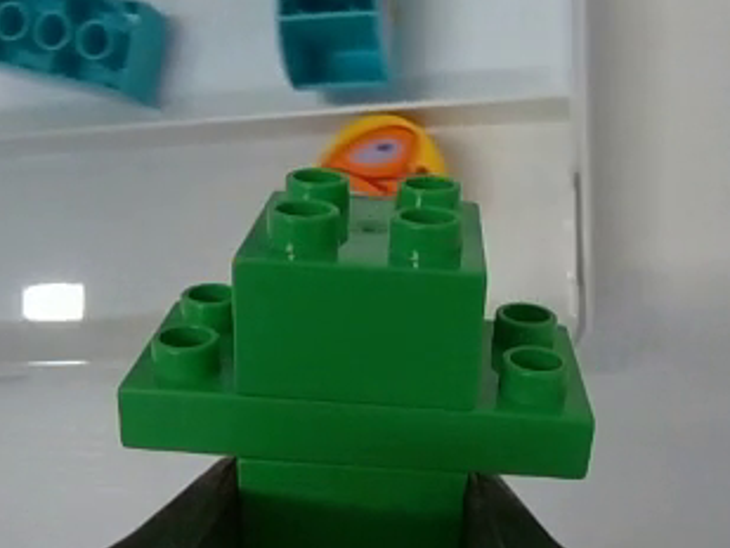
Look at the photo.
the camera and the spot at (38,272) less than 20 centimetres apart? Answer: No
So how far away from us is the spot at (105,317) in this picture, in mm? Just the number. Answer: 340
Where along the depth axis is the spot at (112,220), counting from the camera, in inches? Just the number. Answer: 13.4
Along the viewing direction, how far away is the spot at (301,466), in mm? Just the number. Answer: 124
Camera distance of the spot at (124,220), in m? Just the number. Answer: 0.340
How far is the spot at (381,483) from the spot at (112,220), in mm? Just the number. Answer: 241
